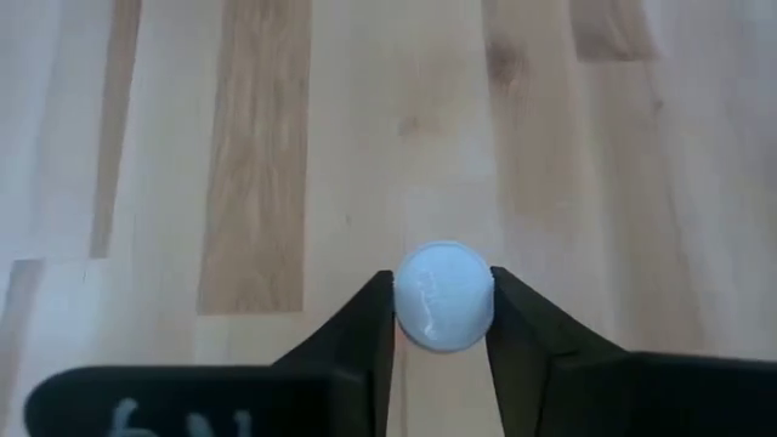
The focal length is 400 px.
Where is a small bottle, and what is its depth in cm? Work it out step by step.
Pixel: (444, 295)
Edges: (444, 240), (444, 352)
Size in the image = 352 - 240 = 112 px
Physical size: about 2.7 cm
Depth = focal length * physical size / size in the image = 400 * 2.7 / 112 = 9.6 cm
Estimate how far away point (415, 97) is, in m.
0.190
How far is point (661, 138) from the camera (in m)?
0.181
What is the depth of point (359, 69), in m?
0.195
